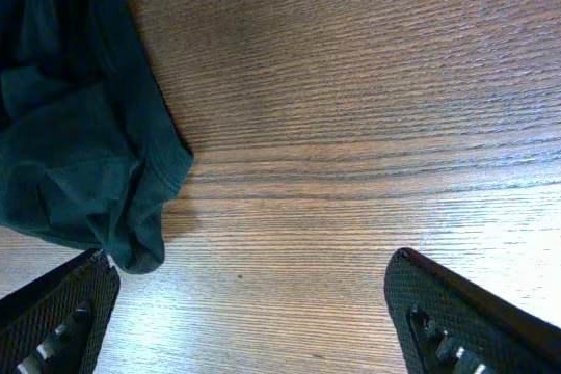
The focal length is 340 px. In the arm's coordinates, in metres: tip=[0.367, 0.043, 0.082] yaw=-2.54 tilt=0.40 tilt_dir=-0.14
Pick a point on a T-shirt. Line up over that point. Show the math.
T-shirt: pixel (57, 160)
Spot straight below the gripper: (302, 223)
Gap right in the picture ≈ -0.119 m
Gap up in the picture ≈ 0.034 m
Picture right, in the arm's axes = (cos(yaw), sin(yaw)) = (cos(-2.54), sin(-2.54)) = (-0.824, -0.566)
Picture up, in the arm's axes = (-sin(yaw), cos(yaw)) = (0.566, -0.824)
Move = gap right · picture right + gap up · picture up = -0.119 · (-0.824, -0.566) + 0.034 · (0.566, -0.824) = (0.117, 0.039) m
New position = tip + move = (0.367, 0.043) + (0.117, 0.039) = (0.484, 0.082) m
Length of the move = √(0.117² + 0.039²) = 0.123 m
Already lined up (within 0.02 m)? 0.123 ≥ 0.02, so no
